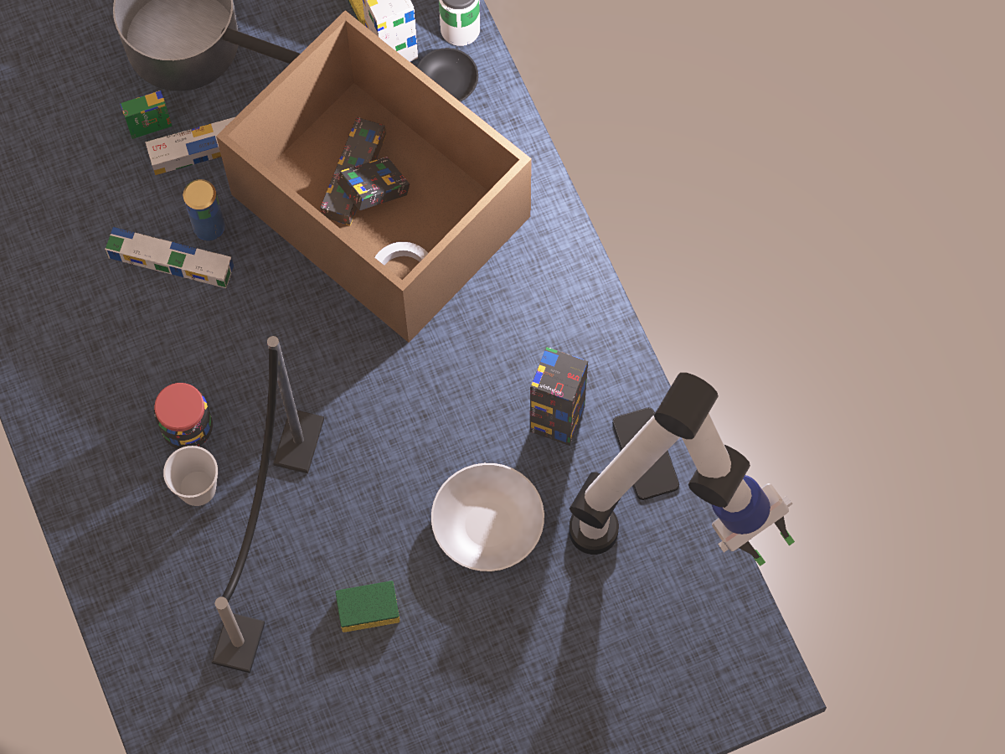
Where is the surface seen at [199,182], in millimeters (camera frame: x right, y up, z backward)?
(-487, 313, -3872)

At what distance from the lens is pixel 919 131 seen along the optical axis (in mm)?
5078

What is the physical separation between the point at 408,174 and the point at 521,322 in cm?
32.6

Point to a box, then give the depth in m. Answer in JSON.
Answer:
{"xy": [169, 257], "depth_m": 3.931}

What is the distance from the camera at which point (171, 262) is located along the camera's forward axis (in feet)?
12.887

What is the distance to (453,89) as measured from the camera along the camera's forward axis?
13.363 feet

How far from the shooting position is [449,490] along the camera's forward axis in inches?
149.44

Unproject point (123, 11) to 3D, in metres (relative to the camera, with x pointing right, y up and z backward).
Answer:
(-0.640, 0.618, -4.066)

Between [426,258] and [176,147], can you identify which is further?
[176,147]

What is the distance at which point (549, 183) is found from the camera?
401.5 cm

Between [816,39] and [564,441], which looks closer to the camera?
[564,441]

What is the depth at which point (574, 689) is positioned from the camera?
3714mm

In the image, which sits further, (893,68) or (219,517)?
(893,68)

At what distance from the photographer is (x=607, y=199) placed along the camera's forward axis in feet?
16.495

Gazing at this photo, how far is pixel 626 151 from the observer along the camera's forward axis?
506.7 cm

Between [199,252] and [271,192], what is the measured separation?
194mm

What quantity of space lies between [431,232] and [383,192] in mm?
107

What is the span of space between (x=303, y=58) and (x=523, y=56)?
1.355 metres
